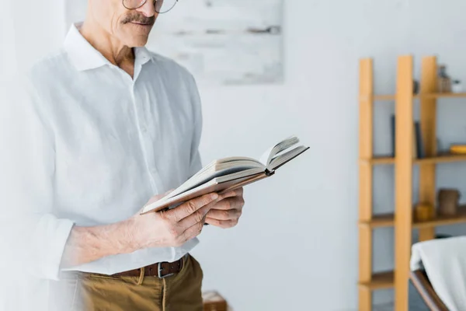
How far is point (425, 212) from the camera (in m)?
3.133
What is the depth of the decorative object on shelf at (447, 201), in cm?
323.4
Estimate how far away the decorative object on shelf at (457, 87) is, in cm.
316.2
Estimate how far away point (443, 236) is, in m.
3.155
